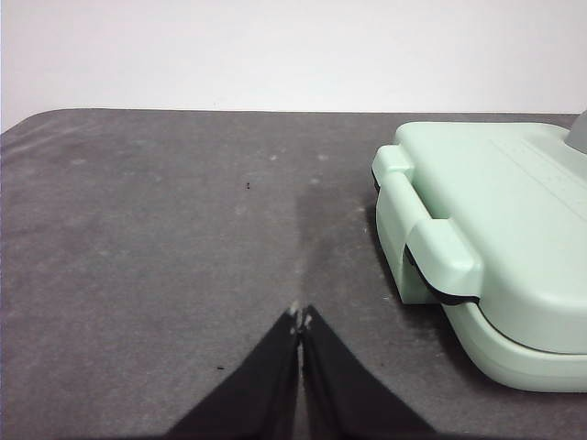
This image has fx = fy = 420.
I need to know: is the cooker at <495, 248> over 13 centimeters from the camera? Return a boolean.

true

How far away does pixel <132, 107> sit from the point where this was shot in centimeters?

68.3

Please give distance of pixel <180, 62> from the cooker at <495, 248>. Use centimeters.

58.2

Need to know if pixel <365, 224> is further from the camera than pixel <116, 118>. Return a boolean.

false

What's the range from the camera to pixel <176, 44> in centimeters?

63.9

